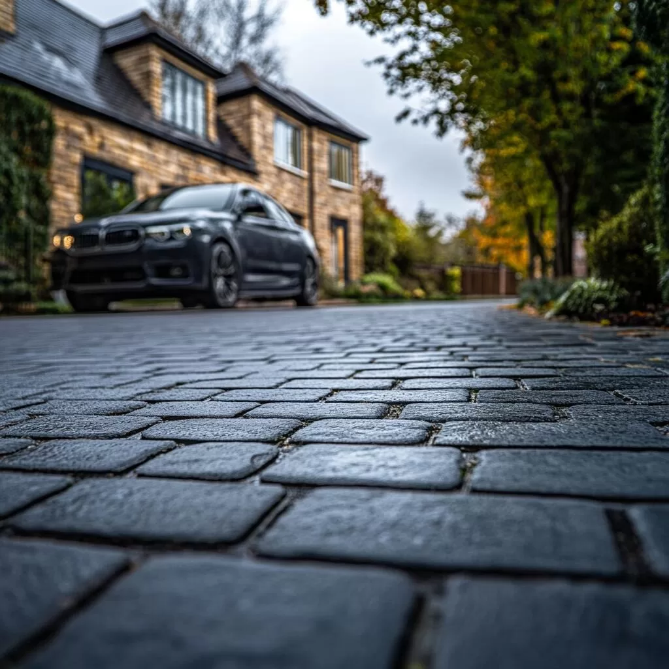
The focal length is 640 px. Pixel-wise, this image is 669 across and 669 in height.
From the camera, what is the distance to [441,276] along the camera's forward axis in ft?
89.5

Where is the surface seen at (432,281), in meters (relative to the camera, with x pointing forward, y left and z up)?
(26.41, -4.05, 2.19)

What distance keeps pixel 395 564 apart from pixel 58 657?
0.44m

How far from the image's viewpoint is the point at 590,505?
1115 millimetres

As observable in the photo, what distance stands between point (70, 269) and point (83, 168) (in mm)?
4253

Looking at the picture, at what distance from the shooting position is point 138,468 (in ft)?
4.75

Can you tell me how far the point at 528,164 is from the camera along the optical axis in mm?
11250

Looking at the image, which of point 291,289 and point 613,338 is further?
point 291,289

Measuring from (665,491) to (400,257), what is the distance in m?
24.7

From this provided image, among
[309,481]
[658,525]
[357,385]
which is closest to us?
[658,525]

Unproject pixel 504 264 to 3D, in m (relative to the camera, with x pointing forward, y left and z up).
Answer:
(33.19, -8.77, 3.63)

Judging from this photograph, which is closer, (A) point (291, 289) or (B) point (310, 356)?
(B) point (310, 356)

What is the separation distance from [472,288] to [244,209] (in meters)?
20.5

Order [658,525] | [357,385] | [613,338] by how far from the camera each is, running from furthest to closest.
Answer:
[613,338] > [357,385] > [658,525]

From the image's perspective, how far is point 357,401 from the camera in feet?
7.31

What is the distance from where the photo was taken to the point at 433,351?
3893 millimetres

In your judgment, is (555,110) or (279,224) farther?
(279,224)

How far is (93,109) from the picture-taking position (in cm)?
1245

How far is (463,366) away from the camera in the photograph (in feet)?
10.2

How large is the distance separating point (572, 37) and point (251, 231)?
5.08m

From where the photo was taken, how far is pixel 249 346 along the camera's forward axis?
4422 millimetres

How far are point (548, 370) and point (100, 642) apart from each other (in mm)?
2502

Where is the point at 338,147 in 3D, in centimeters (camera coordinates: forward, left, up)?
(2208, -15, 644)
